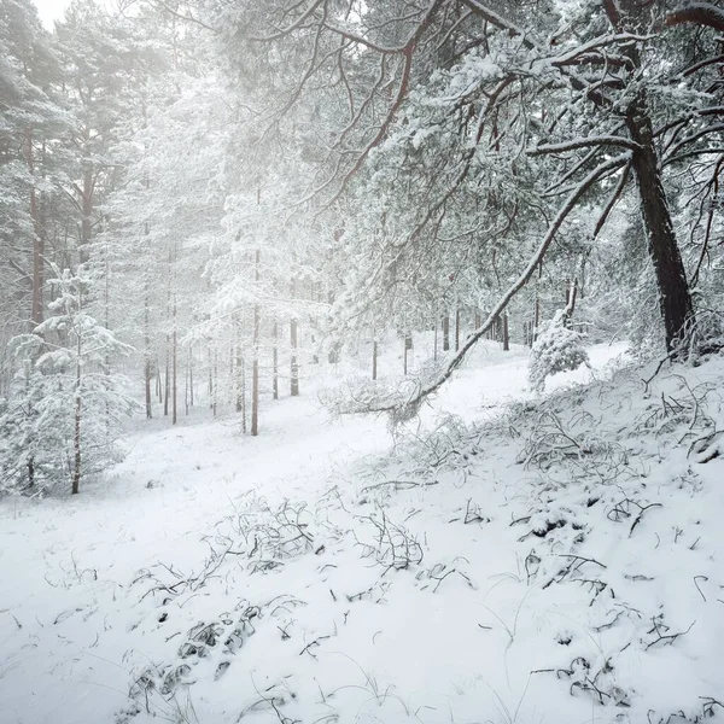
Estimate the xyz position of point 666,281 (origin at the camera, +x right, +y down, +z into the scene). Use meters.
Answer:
(4.21, -1.11, 5.28)

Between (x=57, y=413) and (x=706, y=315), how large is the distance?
13.2 meters

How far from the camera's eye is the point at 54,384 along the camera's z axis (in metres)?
9.96

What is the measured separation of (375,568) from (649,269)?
5952 millimetres

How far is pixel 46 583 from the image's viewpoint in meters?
5.36

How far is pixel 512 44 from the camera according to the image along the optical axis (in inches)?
134

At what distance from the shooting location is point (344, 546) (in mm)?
4145

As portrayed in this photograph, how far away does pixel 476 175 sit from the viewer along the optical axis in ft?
13.8

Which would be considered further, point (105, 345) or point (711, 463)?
point (105, 345)

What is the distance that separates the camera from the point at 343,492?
19.5 feet

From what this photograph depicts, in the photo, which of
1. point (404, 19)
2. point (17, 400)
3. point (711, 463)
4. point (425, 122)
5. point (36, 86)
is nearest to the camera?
point (711, 463)

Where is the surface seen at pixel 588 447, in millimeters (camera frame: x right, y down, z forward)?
(2481, 933, 4188)

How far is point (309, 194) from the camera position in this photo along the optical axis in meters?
6.07

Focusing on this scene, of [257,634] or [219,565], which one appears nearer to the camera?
[257,634]

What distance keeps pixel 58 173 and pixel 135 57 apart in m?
11.2

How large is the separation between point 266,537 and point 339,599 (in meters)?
2.09

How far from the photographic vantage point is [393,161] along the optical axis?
166 inches

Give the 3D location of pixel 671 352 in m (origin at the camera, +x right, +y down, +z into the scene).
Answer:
(4.00, -0.12, 4.93)

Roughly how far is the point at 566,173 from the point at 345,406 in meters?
5.02

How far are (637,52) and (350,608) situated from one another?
7536mm

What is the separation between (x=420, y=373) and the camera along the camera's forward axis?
5.88m

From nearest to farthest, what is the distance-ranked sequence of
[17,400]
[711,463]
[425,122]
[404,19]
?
[711,463]
[425,122]
[404,19]
[17,400]

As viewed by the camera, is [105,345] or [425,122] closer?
[425,122]
